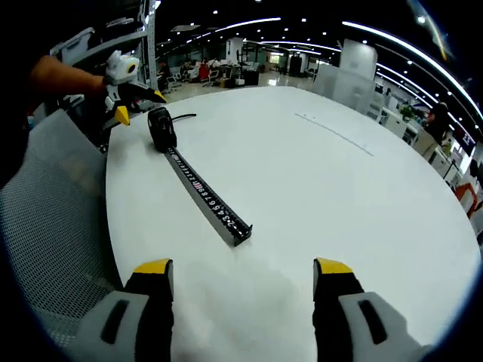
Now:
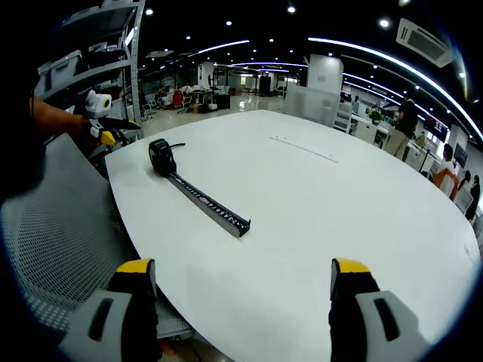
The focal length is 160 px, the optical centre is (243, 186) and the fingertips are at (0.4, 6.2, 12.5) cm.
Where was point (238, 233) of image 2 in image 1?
[234, 241]
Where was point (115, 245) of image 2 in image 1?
[98, 241]
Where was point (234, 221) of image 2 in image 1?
[230, 222]
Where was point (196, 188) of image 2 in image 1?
[192, 169]
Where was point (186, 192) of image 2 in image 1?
[180, 174]
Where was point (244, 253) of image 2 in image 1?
[238, 266]
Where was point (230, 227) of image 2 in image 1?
[224, 230]
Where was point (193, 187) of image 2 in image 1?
[189, 167]
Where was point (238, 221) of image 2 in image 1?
[235, 223]
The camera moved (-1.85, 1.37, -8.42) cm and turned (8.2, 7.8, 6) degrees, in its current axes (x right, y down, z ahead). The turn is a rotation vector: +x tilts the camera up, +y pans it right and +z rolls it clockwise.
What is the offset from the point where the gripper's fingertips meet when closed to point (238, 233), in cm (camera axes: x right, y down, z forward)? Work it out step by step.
In image 1: (234, 241)
Lens distortion: small
With the camera's turn undone = (234, 241) rotated by (-8.2, -7.8, -6) degrees = (218, 271)
Parallax in y = 271 − 233 = 38 px
Pixels from centre = 271 − 186 = 85 px
Depth = (focal length × move down − pixels from centre × move ahead) ÷ parallax = (160 × 1.37 − 85 × (-8.42)) ÷ 38 = (219.2 − (-715.7)) ÷ 38 = 934.9 ÷ 38 = 24.6 cm
Right of the camera ≈ -0.8 cm
Down from the camera ≈ 7.5 cm
From the fingertips = (right, down, depth) − fingertips = (-0.8, 7.5, 24.6) − (0.4, 6.2, 12.5) = (-1.2, 1.3, 12.1) cm
Is that point where the fingertips would close? no
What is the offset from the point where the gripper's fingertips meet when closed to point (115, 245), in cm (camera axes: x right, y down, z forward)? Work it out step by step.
In image 1: (98, 241)
Lens distortion: too large to triangulate
Estimated depth ≈ 19.3 cm
Right of the camera ≈ -21.7 cm
Down from the camera ≈ 10.0 cm
From the fingertips = (right, down, depth) − fingertips = (-21.7, 10.0, 19.3) − (0.4, 6.2, 12.5) = (-22.1, 3.8, 6.8) cm
Is that point where the fingertips would close? no
